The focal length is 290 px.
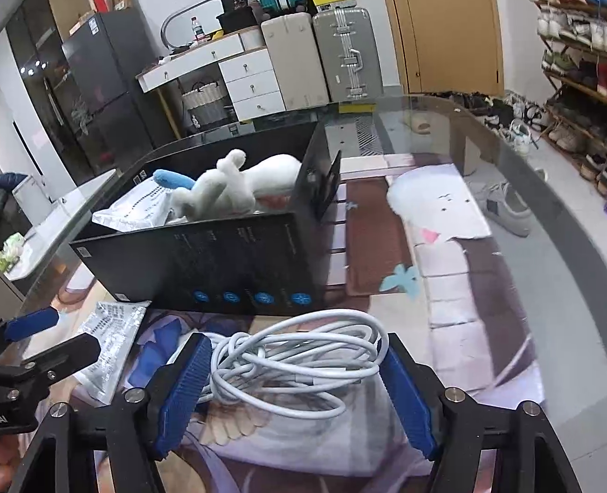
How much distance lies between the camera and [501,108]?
3.976 ft

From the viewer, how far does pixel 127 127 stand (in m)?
1.836

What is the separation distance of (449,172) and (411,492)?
0.262 m

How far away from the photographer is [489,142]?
0.982ft

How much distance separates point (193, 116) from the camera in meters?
1.932

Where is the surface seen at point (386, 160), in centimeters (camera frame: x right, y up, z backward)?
(8.8, 9.2, -28.5)

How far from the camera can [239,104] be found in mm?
1762

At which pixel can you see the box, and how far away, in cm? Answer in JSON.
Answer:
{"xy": [234, 260], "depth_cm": 13.8}

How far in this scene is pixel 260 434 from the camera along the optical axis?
11.6cm

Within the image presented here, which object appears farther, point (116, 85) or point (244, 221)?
point (116, 85)

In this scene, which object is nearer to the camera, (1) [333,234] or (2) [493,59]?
(1) [333,234]

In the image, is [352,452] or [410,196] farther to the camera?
[410,196]

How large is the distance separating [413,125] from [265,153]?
262 mm

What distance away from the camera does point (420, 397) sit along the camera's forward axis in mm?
71

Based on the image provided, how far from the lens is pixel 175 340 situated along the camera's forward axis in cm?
16.9

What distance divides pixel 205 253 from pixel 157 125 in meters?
2.337

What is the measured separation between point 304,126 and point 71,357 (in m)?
0.216

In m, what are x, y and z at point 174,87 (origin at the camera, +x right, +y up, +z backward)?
(-1.061, 1.360, -1.962)
